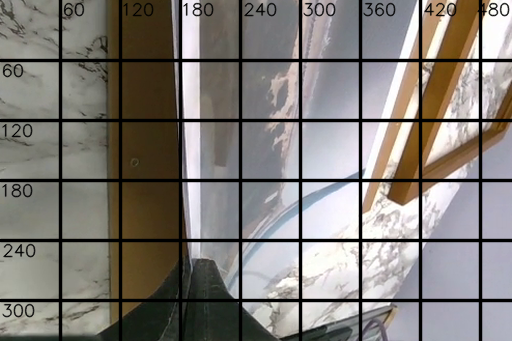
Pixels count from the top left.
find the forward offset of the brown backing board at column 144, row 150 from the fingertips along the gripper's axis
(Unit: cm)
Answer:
6.6 centimetres
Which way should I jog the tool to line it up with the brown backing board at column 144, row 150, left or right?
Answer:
Left
